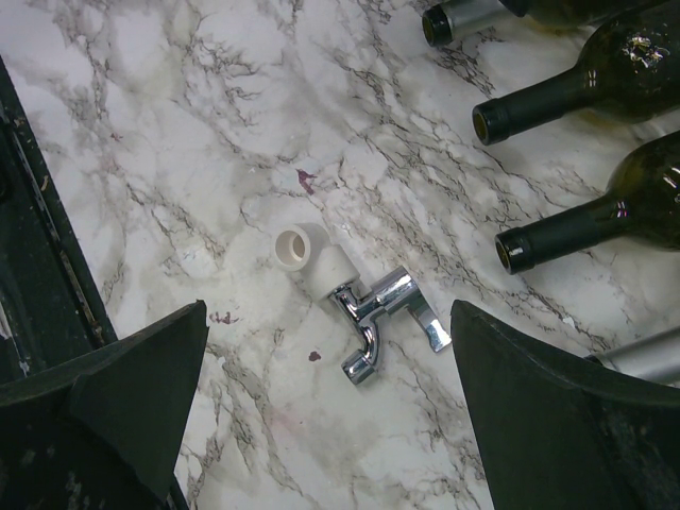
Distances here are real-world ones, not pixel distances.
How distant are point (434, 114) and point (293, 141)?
0.405ft

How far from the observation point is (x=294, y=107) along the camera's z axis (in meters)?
0.378

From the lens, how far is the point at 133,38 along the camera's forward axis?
0.433 m

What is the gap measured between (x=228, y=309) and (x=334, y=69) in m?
0.235

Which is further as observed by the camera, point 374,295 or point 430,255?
point 430,255

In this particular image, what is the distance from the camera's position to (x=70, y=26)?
17.87 inches

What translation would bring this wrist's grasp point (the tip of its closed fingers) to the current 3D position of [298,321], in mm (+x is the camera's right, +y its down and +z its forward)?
(-30, 31, 181)

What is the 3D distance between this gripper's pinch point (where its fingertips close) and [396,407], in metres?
0.182

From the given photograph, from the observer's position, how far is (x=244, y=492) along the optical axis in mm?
306

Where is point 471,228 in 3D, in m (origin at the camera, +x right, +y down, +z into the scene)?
(0.099, -0.023, 0.323)

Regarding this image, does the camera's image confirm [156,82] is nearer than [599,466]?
No

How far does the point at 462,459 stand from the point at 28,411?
0.924ft

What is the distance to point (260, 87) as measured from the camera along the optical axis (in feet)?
1.277

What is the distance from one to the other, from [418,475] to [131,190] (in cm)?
34.4

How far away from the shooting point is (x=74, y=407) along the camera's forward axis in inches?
3.04

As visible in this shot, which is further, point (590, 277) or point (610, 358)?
point (590, 277)

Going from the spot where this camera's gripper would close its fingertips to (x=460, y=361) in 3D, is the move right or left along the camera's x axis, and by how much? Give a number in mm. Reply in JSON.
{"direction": "right", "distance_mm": 44}

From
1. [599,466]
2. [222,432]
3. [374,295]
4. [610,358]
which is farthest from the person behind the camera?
[222,432]

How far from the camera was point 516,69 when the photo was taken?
349mm

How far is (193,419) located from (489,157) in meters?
0.314

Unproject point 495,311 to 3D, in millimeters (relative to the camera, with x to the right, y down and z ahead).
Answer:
(112, 40, 306)

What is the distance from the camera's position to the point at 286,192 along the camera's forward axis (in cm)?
35.8

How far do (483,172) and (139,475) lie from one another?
1.011ft

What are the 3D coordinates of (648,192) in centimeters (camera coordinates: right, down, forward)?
(18.4, -3.9, 24.8)

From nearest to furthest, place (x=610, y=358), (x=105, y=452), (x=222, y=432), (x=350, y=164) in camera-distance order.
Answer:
(x=105, y=452) < (x=610, y=358) < (x=222, y=432) < (x=350, y=164)

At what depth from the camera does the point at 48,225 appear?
397mm

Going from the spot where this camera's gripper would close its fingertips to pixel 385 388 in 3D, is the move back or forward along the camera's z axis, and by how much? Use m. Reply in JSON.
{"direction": "forward", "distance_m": 0.157}
